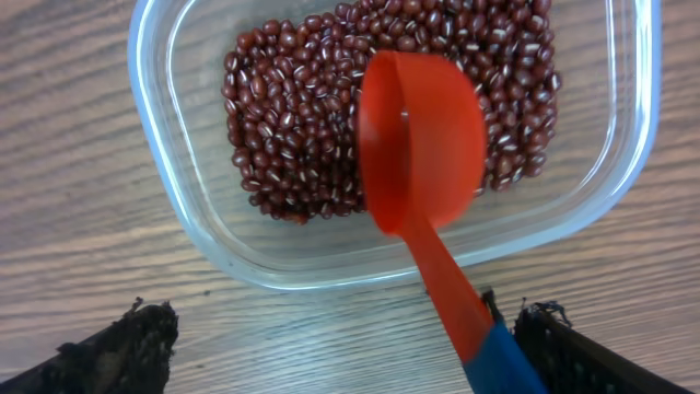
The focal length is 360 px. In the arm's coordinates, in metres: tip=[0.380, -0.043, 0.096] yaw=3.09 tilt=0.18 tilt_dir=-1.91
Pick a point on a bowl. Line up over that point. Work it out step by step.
Bowl: pixel (329, 253)
Spot straight below the gripper: (342, 276)
Offset right in the picture ≈ -0.005 m
Offset up in the picture ≈ -0.024 m (measured parallel to the ground, though from here the point appears above the landing spot)
Picture right, in the arm's axes = (cos(yaw), sin(yaw)) = (cos(3.09), sin(3.09)) = (-0.999, 0.052)
Picture up, in the arm's axes = (-sin(yaw), cos(yaw)) = (-0.052, -0.999)
Move = offset right · picture right + offset up · picture up = -0.005 · (-0.999, 0.052) + (-0.024) · (-0.052, -0.999) = (0.006, 0.024) m
Target = tip + move = (0.380, -0.043) + (0.006, 0.024) = (0.386, -0.019) m
Distance to move = √(0.006² + 0.024²) = 0.025 m
Lined up to begin with (within 0.02 m)? 0.025 ≥ 0.02, so no
